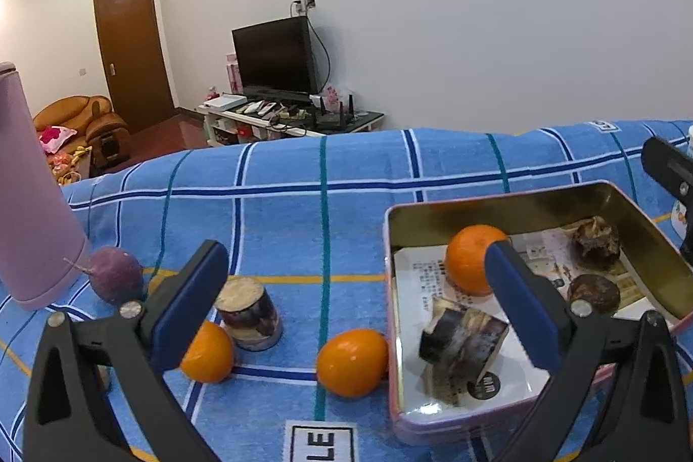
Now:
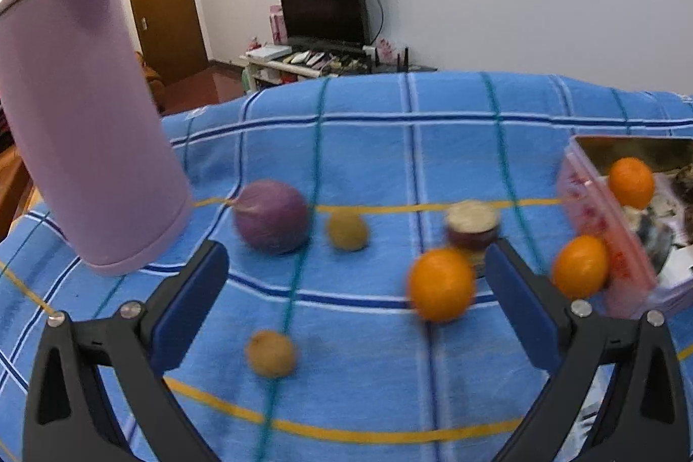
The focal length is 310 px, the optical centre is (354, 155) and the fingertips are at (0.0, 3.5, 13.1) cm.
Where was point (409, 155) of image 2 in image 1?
[234, 227]
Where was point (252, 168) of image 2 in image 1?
[124, 233]
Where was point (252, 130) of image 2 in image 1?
[126, 200]
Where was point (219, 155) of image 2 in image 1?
[107, 220]
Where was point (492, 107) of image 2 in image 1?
[321, 176]
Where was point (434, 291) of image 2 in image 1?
[189, 357]
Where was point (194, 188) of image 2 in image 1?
[92, 246]
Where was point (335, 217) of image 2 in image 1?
[164, 281]
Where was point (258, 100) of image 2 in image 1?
[134, 172]
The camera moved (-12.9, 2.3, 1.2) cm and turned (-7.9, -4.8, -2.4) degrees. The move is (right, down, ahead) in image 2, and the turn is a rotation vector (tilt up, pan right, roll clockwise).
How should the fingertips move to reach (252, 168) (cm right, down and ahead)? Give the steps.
In image 1: (124, 233)
Lens distortion: too large to triangulate
Depth by eye ≈ 26.6 cm
Right of the camera ≈ -9.1 cm
Down from the camera ≈ 1.1 cm
Offset = (right, down, depth) − fingertips = (-9.1, 1.1, 26.6) − (0.0, 3.5, 13.1) = (-9.1, -2.4, 13.5) cm
Is that point where the fingertips would close? no
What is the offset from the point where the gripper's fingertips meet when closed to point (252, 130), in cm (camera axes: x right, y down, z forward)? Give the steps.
In image 1: (126, 200)
Lens distortion: too large to triangulate
Depth by eye ≈ 27.5 cm
Right of the camera ≈ -9.4 cm
Down from the camera ≈ -2.3 cm
Offset = (right, down, depth) − fingertips = (-9.4, -2.3, 27.5) − (0.0, 3.5, 13.1) = (-9.4, -5.8, 14.4) cm
Is that point where the fingertips would close? no
